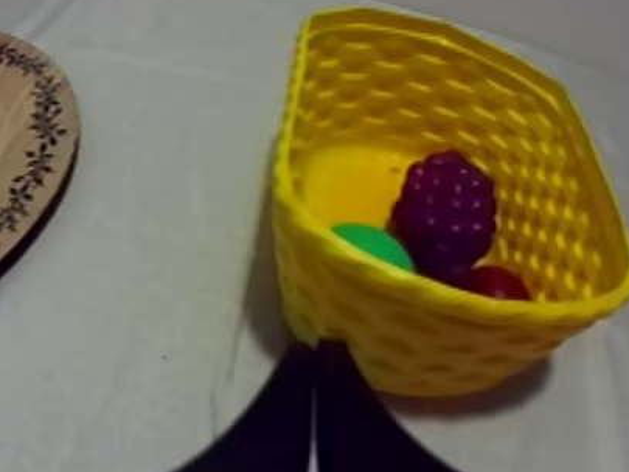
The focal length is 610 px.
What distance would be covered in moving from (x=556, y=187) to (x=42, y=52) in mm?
375

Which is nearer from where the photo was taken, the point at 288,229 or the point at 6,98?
the point at 288,229

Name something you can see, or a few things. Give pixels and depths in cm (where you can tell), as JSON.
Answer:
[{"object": "red fruit", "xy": [494, 284]}, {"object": "grapes", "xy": [444, 211], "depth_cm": 34.5}, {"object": "yellow woven plastic basket", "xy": [421, 325], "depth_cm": 23.0}]

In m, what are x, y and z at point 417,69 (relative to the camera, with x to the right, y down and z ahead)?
(0.067, -0.109, 0.381)

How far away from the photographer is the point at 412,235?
0.350 m

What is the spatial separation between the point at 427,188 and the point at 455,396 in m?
0.124

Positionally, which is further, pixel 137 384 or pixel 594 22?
pixel 594 22

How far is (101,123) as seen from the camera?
0.389 metres

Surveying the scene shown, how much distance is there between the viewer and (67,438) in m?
0.248

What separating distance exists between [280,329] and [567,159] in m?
0.198

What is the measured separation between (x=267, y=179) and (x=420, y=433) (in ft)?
0.611

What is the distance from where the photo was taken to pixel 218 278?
326mm

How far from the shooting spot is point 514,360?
257 mm

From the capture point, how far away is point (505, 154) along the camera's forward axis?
0.396m

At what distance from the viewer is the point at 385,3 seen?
599 mm

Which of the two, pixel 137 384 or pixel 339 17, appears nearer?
pixel 137 384

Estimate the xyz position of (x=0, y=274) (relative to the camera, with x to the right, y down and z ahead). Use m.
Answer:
(-0.170, 0.021, 0.295)

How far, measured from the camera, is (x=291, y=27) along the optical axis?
0.525 metres
